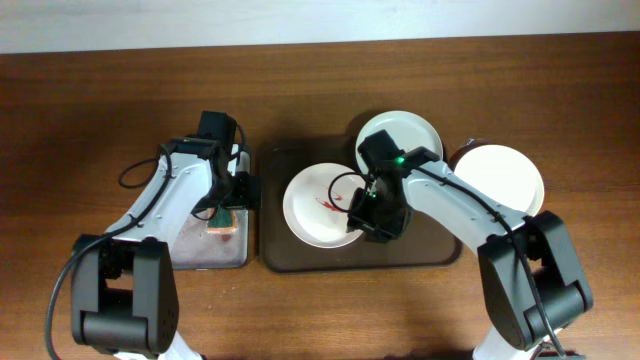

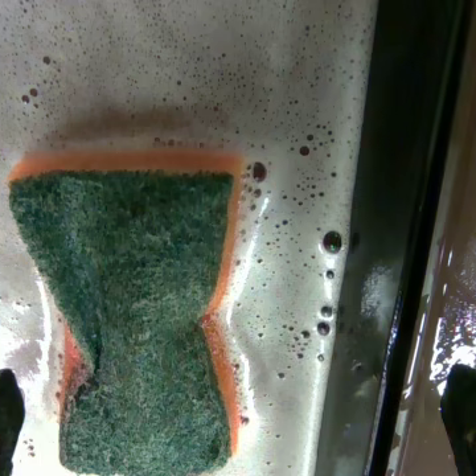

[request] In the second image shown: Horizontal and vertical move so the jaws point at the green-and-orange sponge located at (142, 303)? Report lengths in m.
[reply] Left 0.021 metres / up 0.013 metres.
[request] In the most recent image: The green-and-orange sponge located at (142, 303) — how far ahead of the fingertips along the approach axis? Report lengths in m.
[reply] 0.015 metres.
